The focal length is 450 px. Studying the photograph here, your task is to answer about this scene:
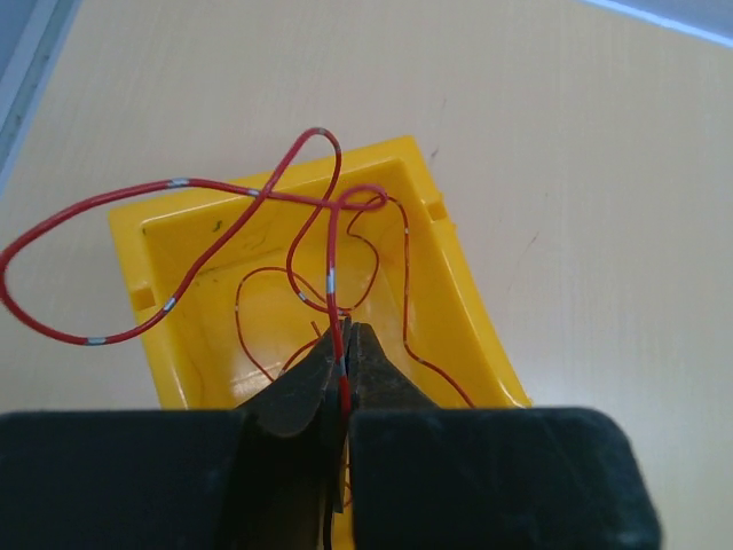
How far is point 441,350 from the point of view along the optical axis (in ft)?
0.640

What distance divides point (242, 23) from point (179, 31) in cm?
3.7

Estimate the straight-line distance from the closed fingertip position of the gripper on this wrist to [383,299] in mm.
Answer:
92

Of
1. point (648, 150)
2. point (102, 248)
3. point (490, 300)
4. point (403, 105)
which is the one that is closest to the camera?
point (102, 248)

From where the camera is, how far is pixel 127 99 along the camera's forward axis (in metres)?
0.247

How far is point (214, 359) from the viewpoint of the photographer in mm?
217

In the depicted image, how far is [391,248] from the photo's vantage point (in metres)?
0.222

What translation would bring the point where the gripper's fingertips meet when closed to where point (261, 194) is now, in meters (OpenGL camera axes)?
(-0.033, 0.048, -0.012)

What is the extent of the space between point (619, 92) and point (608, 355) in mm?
190

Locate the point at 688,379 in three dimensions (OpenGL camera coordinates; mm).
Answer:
(193, -59, -268)

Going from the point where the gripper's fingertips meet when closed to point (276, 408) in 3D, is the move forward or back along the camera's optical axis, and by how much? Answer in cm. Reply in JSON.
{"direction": "back", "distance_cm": 7.1}

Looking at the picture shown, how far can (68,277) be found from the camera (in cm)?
21.8

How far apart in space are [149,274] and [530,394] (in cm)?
20.1

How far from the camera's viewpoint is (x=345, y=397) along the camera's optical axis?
8.6 cm

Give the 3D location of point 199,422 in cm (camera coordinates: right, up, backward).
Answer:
(-1.3, -1.1, -3.4)

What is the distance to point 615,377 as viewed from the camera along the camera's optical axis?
0.850 ft

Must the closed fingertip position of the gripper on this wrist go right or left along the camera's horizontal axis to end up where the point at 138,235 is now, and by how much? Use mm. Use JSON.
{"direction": "left", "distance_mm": 74}

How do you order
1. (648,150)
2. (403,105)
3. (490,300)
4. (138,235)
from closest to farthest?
(138,235), (490,300), (403,105), (648,150)

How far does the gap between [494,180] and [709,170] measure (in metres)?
0.167

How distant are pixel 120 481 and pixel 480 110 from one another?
11.80 inches

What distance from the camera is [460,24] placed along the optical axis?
0.304m

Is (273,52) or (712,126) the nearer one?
(273,52)

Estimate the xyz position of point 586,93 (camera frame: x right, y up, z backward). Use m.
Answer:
(0.151, 0.131, -0.309)

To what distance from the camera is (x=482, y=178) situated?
276 millimetres

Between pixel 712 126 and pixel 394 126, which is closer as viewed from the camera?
pixel 394 126

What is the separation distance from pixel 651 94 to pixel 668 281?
141 mm

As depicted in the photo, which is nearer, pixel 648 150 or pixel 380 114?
pixel 380 114
